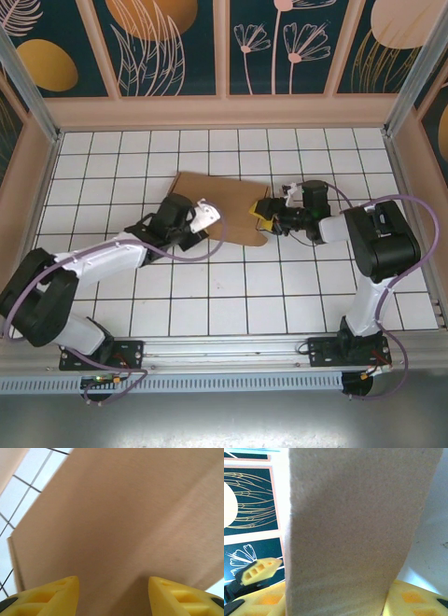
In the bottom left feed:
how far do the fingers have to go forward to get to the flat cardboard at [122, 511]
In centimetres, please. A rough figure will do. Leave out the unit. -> 5
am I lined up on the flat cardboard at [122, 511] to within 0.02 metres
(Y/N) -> N.
